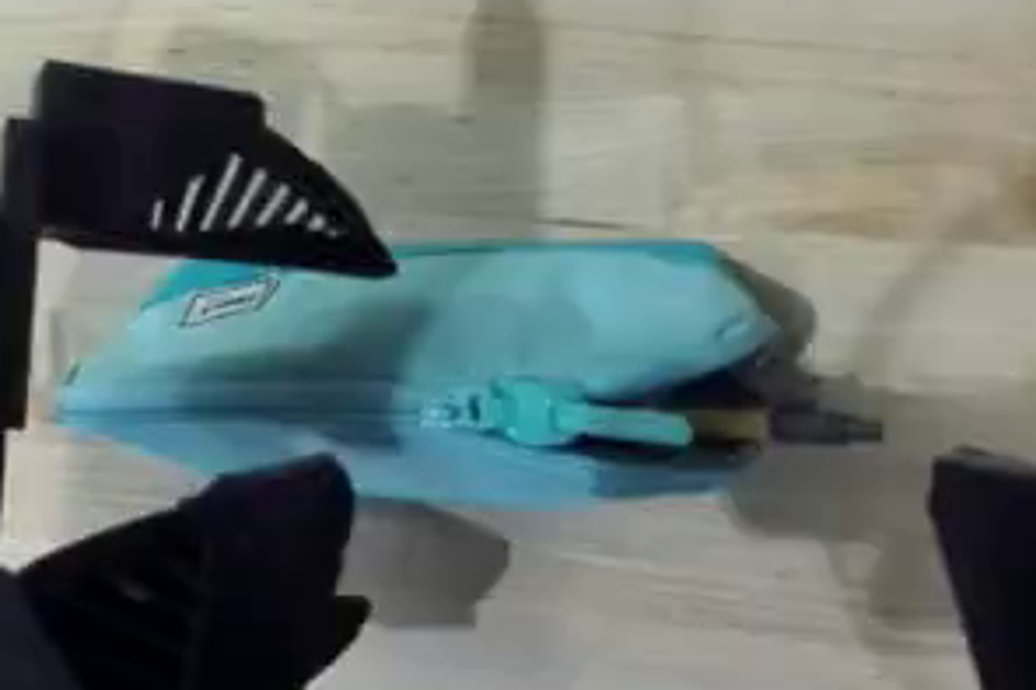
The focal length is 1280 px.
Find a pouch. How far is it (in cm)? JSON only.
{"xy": [442, 359], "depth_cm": 37.7}
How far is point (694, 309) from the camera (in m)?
0.375
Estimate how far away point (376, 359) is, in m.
0.385
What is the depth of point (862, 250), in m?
0.419
